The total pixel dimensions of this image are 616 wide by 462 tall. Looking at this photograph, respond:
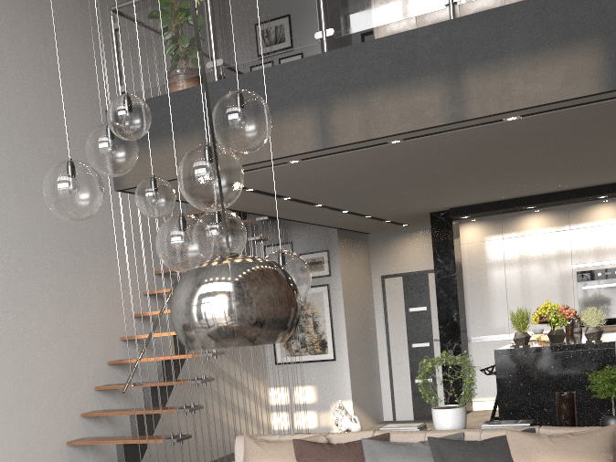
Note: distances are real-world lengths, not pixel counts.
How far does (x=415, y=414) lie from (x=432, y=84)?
673 cm

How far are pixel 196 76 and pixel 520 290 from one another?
4.96 metres

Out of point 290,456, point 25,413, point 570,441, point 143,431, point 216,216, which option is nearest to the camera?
point 216,216

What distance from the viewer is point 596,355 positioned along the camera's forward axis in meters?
6.22

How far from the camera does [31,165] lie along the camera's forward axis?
23.3ft

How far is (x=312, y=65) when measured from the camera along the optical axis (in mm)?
5573

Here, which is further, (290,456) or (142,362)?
(142,362)

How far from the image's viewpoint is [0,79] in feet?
22.7

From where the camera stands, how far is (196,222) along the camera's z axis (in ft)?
10.7

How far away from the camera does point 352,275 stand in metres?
10.7

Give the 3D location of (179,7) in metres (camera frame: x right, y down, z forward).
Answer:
(-0.92, -1.55, 6.10)

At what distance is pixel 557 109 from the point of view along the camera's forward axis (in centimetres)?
517

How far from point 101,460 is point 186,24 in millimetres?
3910

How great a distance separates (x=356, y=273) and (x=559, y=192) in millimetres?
2906

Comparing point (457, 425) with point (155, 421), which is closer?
point (457, 425)

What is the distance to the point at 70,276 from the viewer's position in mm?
7303

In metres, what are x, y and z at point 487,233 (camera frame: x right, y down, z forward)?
(2.11, 0.05, 9.77)

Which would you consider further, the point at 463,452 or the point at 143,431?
the point at 143,431

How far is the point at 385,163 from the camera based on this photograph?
20.6ft

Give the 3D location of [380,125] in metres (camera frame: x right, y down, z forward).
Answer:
(0.46, -0.65, 5.36)

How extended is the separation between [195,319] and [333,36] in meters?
4.07

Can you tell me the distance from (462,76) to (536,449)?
7.56 ft

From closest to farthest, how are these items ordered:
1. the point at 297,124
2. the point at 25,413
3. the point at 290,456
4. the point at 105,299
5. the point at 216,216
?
the point at 216,216 < the point at 290,456 < the point at 297,124 < the point at 25,413 < the point at 105,299
